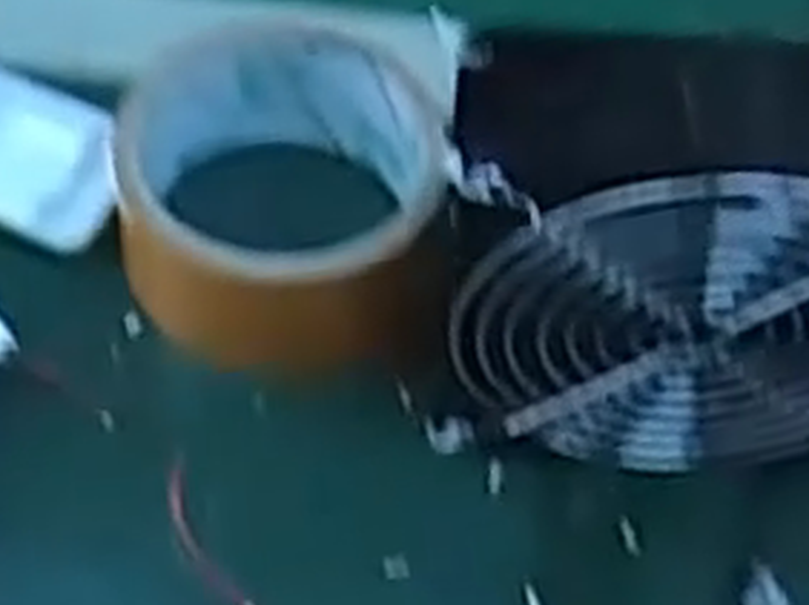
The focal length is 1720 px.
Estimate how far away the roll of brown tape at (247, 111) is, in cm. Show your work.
Opposite edges: (280, 19), (280, 373)
Actual span: about 9.7 cm
Span in the image = 373 - 19 = 354 px
Depth = focal length * actual span / span in the image = 1720 * 9.7 / 354 = 47.1 cm
